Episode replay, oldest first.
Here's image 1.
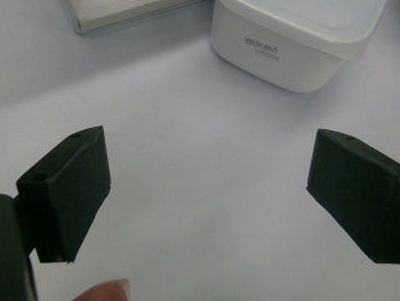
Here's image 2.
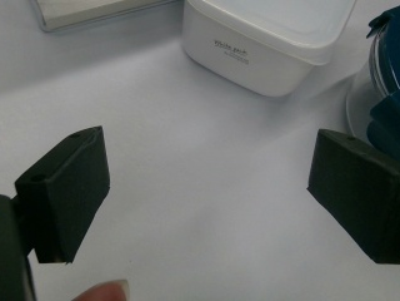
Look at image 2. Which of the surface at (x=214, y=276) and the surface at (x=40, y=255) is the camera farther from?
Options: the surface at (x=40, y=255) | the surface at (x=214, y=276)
the surface at (x=214, y=276)
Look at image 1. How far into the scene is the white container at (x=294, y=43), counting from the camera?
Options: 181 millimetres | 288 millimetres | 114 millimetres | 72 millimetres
181 millimetres
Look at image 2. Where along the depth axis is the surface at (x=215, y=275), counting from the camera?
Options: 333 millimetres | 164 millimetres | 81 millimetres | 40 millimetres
164 millimetres
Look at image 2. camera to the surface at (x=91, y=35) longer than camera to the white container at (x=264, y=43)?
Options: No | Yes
Yes
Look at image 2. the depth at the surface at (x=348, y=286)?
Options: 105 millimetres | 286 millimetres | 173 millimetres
173 millimetres
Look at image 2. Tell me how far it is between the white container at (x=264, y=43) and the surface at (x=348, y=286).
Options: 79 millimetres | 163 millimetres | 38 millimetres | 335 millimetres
163 millimetres
